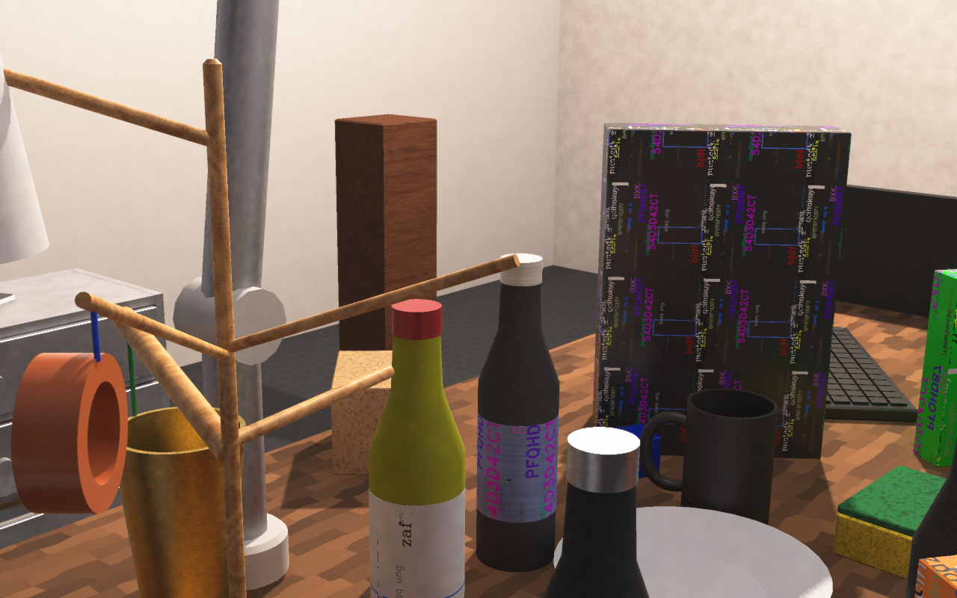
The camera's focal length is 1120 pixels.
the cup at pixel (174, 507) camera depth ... 60 centimetres
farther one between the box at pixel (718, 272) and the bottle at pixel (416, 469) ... the box
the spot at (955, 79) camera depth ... 380 centimetres
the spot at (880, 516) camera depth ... 83 centimetres
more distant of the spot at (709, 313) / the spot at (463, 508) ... the spot at (709, 313)
